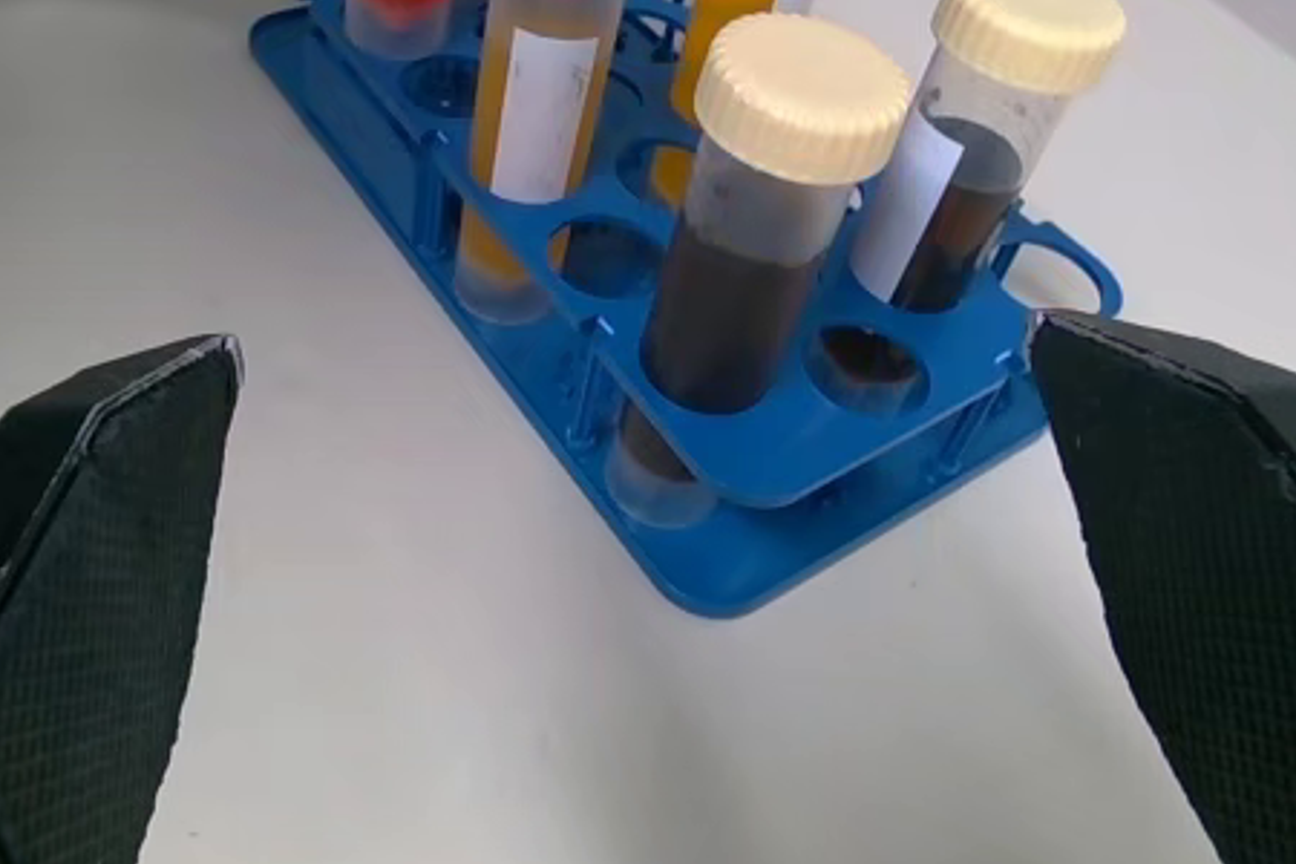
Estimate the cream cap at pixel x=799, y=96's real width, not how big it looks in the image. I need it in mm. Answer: Roughly 32 mm.
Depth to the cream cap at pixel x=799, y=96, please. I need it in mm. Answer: I'd say 179 mm.
